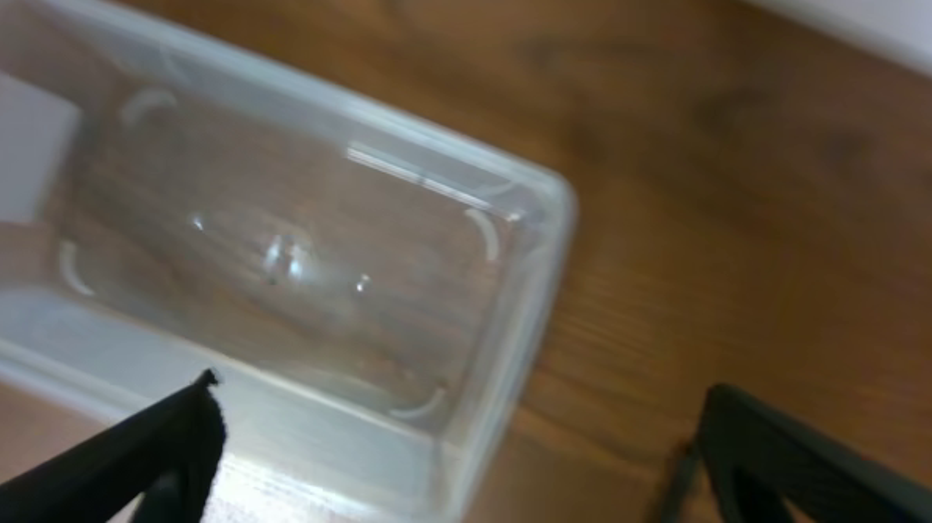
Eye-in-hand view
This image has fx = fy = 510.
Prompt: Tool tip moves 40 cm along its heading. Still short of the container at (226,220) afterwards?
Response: no

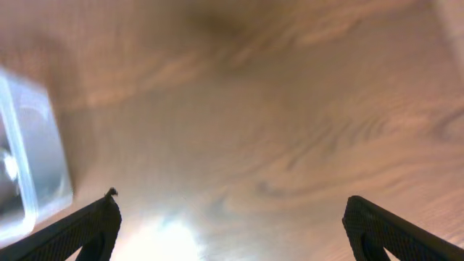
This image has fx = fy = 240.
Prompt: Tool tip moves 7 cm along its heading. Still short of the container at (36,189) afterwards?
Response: yes

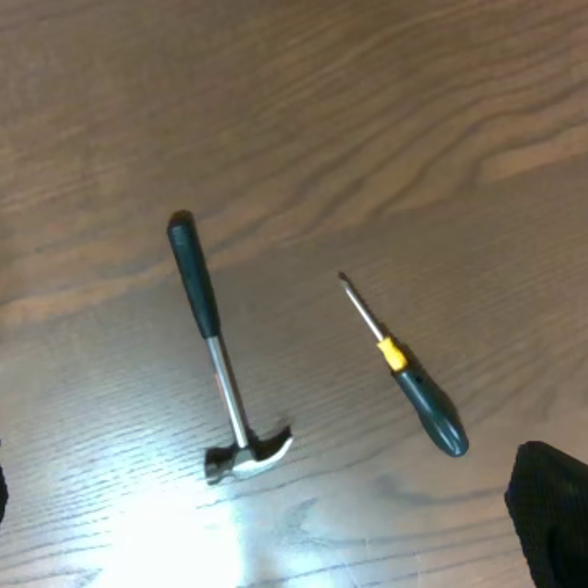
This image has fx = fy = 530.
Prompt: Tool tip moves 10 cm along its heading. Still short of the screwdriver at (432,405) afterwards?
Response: yes

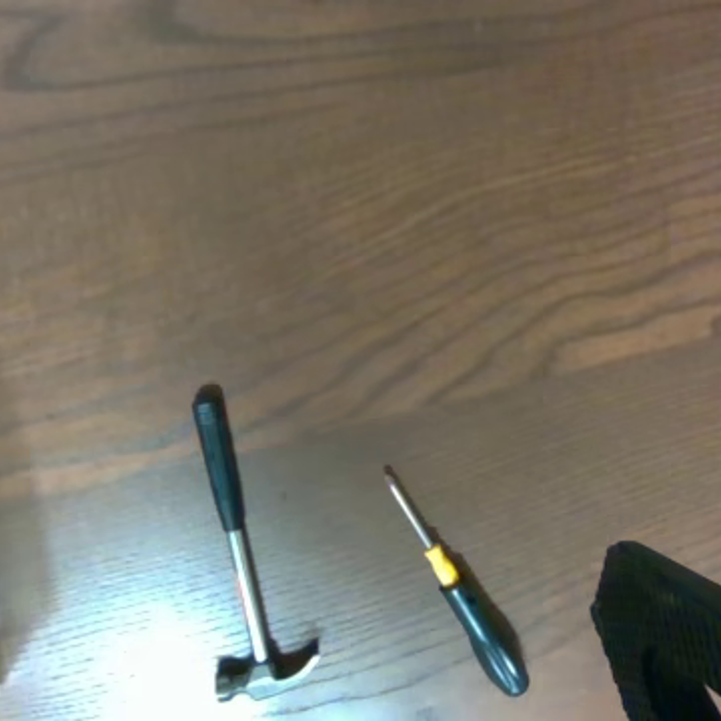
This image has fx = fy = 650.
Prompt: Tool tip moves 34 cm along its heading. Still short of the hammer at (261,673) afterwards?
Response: no

